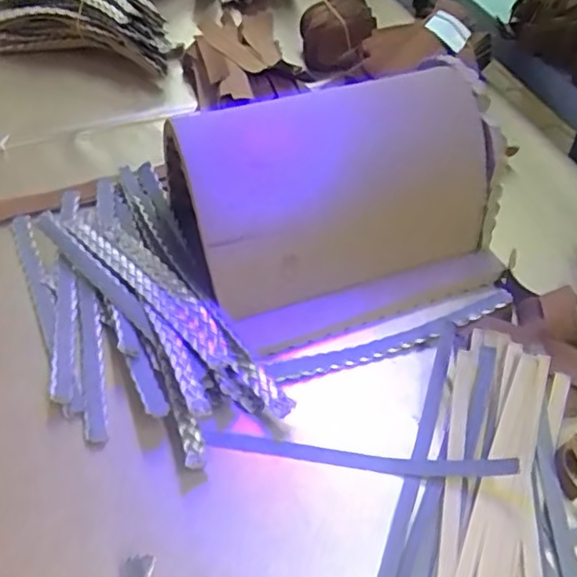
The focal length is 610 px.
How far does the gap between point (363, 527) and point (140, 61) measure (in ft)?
1.503

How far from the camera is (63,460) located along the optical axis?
34.3 cm

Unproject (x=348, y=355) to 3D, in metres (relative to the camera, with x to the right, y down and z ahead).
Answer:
(0.037, 0.041, 0.379)

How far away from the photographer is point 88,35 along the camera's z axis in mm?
574

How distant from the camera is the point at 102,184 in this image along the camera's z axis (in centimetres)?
46.5

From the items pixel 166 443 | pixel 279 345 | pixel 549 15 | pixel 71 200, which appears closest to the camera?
pixel 166 443

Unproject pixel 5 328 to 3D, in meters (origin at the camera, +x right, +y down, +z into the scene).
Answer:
(-0.181, 0.026, 0.398)

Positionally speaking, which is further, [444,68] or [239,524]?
[444,68]

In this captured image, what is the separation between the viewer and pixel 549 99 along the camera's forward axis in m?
0.532

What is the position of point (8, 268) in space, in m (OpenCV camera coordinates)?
(-0.192, -0.014, 0.426)

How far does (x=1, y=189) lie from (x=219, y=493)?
296 millimetres

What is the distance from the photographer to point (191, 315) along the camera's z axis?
366mm

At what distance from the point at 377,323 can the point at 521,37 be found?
31.8 centimetres

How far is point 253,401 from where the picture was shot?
0.359 m

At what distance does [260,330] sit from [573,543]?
206 mm

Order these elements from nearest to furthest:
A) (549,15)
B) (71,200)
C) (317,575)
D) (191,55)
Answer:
(317,575), (71,200), (549,15), (191,55)

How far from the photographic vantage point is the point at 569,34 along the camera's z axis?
19.45 inches

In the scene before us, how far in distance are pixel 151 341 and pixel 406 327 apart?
0.521 ft

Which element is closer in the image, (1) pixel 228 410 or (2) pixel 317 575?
(2) pixel 317 575

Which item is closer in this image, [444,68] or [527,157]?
[444,68]

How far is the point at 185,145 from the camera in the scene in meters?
0.341

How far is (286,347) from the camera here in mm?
379

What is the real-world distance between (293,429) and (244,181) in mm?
143
